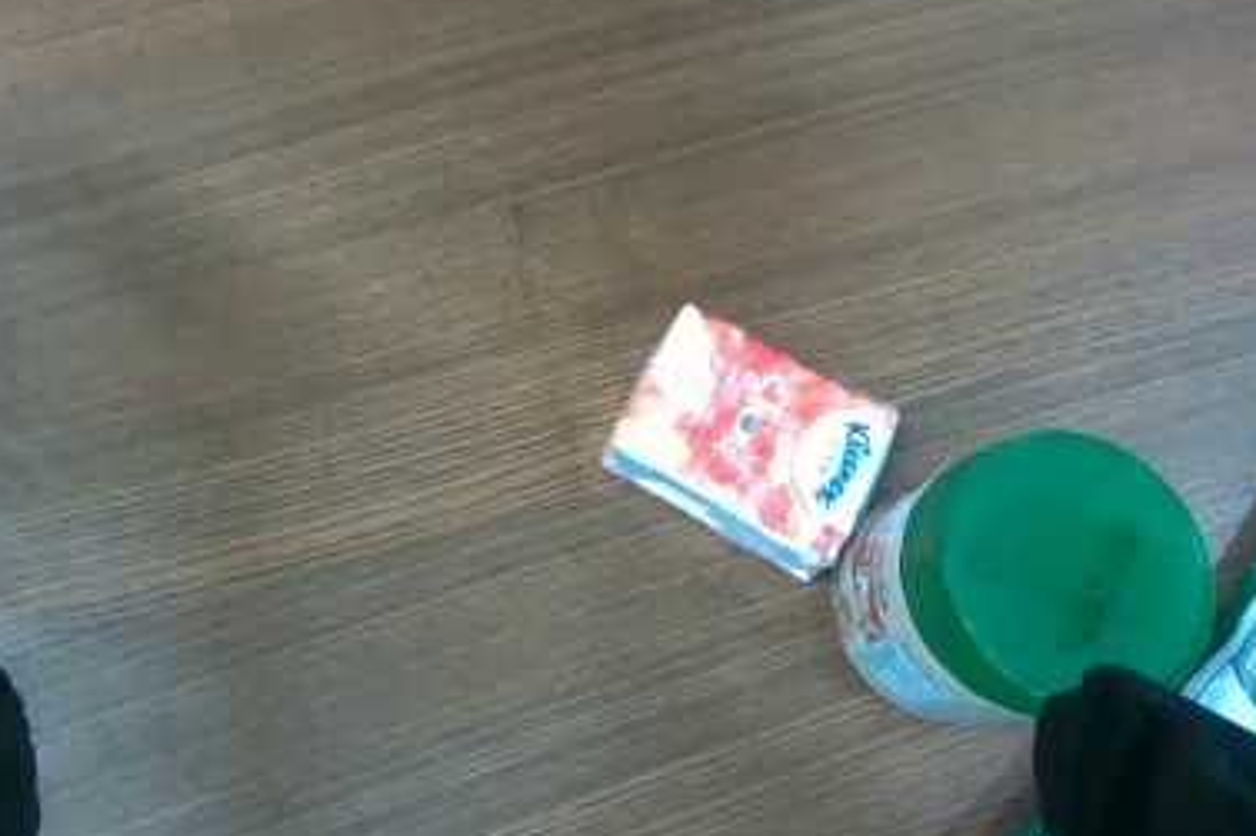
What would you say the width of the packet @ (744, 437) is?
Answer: Close to 74 mm.
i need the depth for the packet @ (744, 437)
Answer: About 316 mm.
